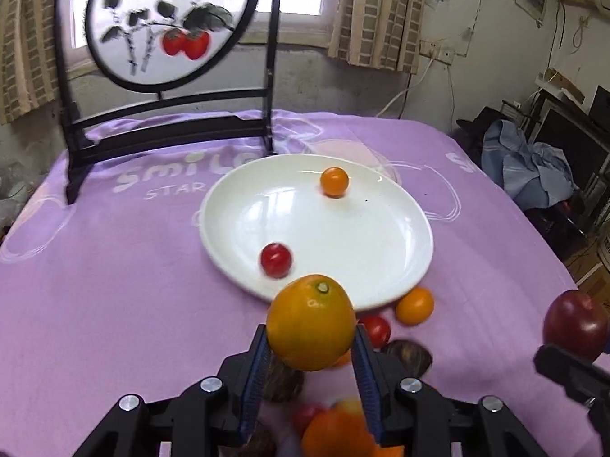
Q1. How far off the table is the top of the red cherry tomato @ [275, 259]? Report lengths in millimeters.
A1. It reaches 31 mm.

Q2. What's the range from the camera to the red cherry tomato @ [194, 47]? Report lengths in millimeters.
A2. Somewhere near 264 mm.

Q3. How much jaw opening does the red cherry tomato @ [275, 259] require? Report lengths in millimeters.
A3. That'd be about 29 mm.

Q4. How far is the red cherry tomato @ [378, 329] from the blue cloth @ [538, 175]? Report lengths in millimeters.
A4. approx 1057 mm

